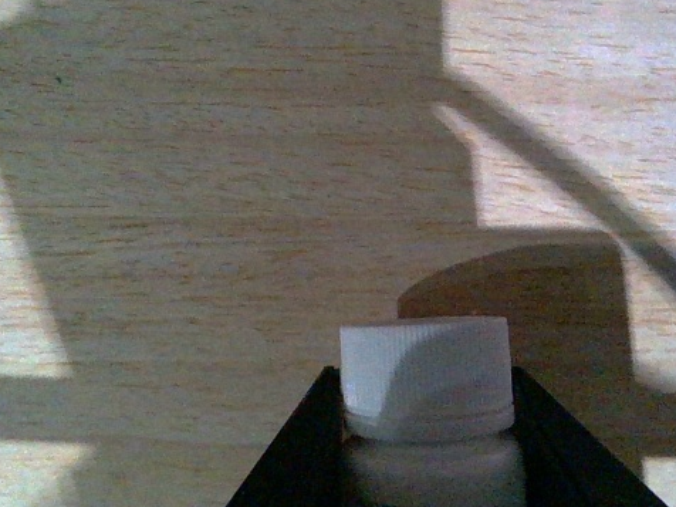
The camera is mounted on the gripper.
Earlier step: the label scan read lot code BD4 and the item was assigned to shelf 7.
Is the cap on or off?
On
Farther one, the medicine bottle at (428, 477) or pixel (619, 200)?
pixel (619, 200)
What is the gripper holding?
It appears to be holding a bottle with a white ridged cap.
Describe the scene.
A close view looks down on a pale wood-grain surface crossed by bright patches of light and dark shadows. At the bottom edge, dark gripper fingers sit on either side of an object with a white ridged top.
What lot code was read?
BD4
